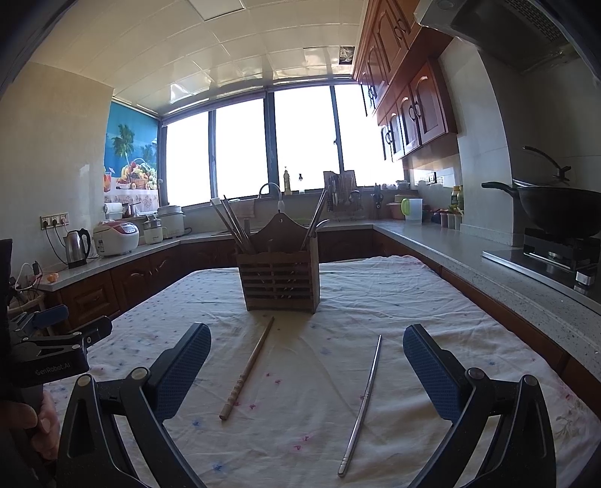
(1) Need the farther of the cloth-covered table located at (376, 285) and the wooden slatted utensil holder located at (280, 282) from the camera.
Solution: cloth-covered table
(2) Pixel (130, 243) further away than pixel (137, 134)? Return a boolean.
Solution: false
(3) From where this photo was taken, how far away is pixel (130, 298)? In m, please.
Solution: 1.056
